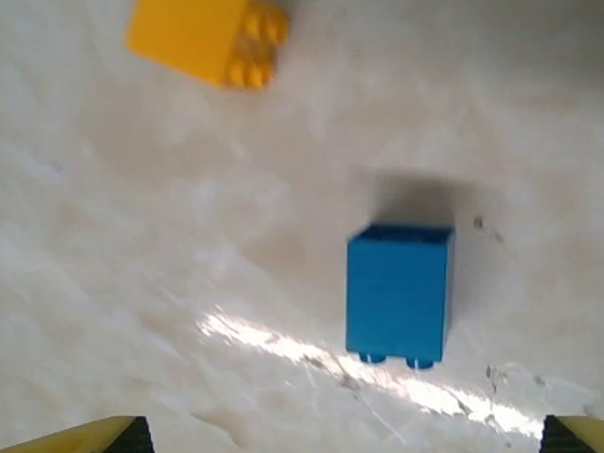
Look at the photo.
Judged from the camera's view, is the sentence 'the orange lego @ (198,24) is not on the gripper's right' false or true?
Answer:
true
Imagine arms parked at each side of the frame. Which arm, right or left, would need to stretch more to reach the orange lego @ (198,24)?
Answer:
right
